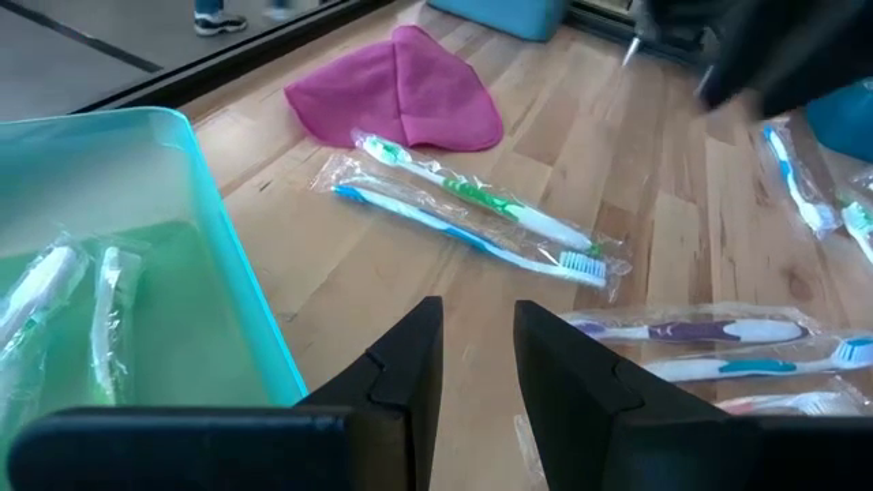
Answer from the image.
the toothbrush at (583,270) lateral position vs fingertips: Right 3.1 in
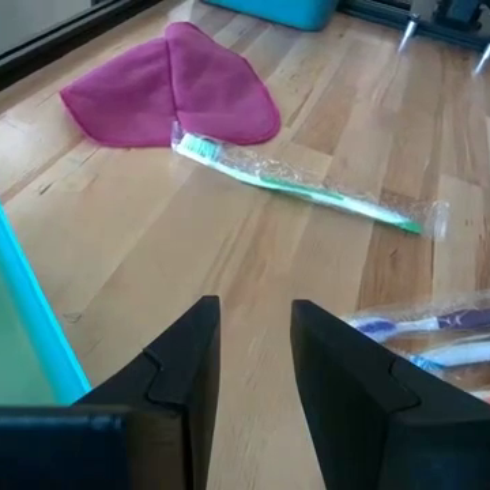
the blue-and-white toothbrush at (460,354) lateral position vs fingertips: Right 4.8 in
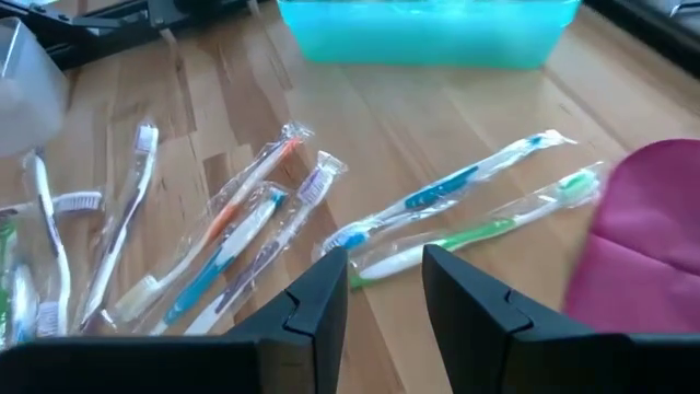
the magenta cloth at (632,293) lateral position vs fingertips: Right 6.1 in
